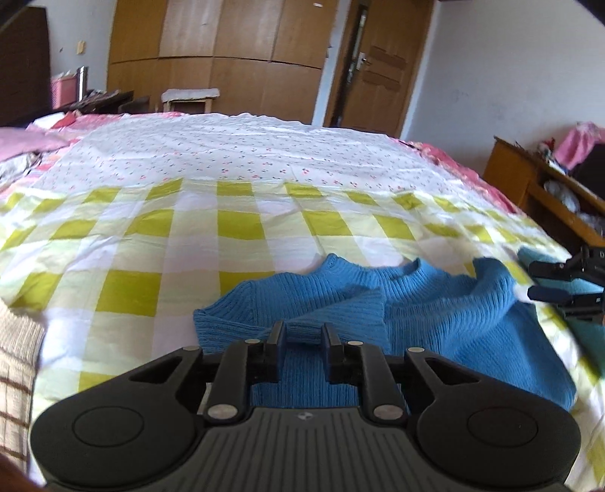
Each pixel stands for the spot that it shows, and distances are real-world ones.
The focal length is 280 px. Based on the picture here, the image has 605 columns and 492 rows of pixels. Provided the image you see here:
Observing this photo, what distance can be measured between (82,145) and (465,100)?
2767mm

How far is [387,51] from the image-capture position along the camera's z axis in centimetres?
211.5

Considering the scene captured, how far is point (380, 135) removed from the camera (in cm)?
115.1

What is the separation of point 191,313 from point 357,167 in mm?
570

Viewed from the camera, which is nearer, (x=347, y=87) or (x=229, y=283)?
(x=229, y=283)

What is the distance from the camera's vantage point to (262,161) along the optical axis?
55.1cm

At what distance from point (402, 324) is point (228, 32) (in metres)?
2.216

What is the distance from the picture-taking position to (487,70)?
1609 millimetres

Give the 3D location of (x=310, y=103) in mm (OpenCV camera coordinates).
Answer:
(45, -1282, 2024)

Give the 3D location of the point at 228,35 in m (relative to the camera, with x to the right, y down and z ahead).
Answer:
(-0.550, -1.631, 1.485)

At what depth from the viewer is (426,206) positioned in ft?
1.709

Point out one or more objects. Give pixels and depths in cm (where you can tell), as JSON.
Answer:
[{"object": "blue sweater", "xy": [397, 314]}, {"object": "striped knit", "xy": [15, 363]}, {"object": "checked bedspread", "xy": [235, 223], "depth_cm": 33.6}]

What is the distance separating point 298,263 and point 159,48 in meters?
2.173

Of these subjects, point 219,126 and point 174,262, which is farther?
point 219,126

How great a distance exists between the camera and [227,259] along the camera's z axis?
0.280 m

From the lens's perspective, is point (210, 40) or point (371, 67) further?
point (371, 67)

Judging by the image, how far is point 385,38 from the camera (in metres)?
2.013

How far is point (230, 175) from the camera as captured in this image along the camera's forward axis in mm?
477
